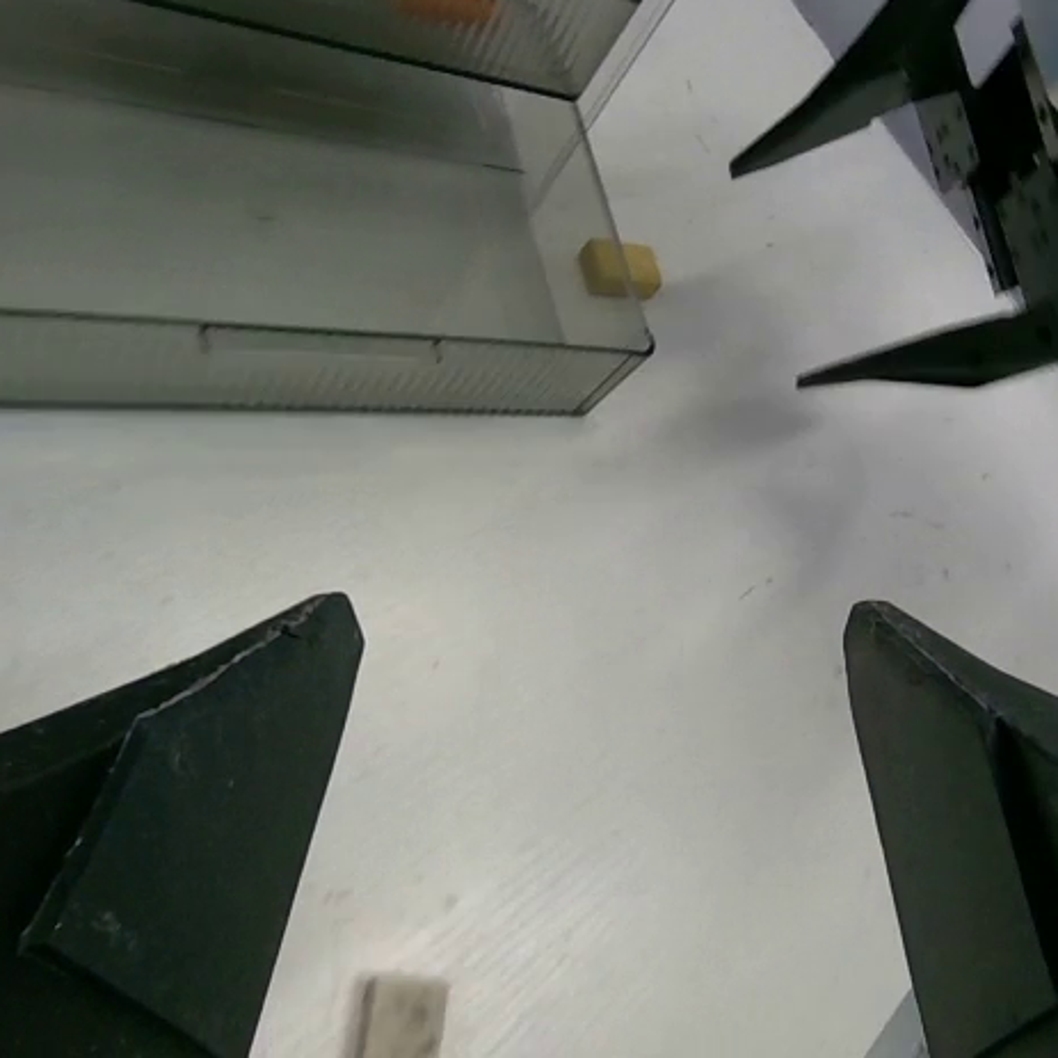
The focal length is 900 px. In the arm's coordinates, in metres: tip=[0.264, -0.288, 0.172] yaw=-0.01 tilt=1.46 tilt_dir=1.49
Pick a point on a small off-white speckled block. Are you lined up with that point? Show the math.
Small off-white speckled block: pixel (405, 1006)
Where the gripper would land if it went straight down: (351, 813)
Error right in the picture ~ 0.021 m
Error up in the picture ~ -0.051 m
Picture right, in the arm's axes = (cos(yaw), sin(yaw)) = (cos(-0.01), sin(-0.01)) = (1.000, -0.010)
Picture up, in the arm's axes = (-sin(yaw), cos(yaw)) = (0.010, 1.000)
Move = error right * picture right + error up * picture up = 0.021 * (1.000, -0.010) + (-0.051) * (0.010, 1.000) = (0.020, -0.051) m
Goal = tip + move = (0.264, -0.288) + (0.020, -0.051) = (0.284, -0.339) m
Distance to move = sqrt(0.020**2 + (-0.051)**2) = 0.055 m
Lined up (within 0.02 m)? 0.055 >= 0.02, so no
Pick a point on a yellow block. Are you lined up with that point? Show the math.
Yellow block: pixel (613, 270)
Where the gripper would land if it went straight down: (351, 813)
Error right in the picture ~ 0.055 m
Error up in the picture ~ 0.204 m
Picture right, in the arm's axes = (cos(yaw), sin(yaw)) = (cos(-0.01), sin(-0.01)) = (1.000, -0.010)
Picture up, in the arm's axes = (-sin(yaw), cos(yaw)) = (0.010, 1.000)
Move = error right * picture right + error up * picture up = 0.055 * (1.000, -0.010) + 0.204 * (0.010, 1.000) = (0.057, 0.203) m
Goal = tip + move = (0.264, -0.288) + (0.057, 0.203) = (0.321, -0.085) m
Distance to move = sqrt(0.057**2 + 0.203**2) = 0.211 m
Lined up (within 0.02 m)? 0.211 >= 0.02, so no
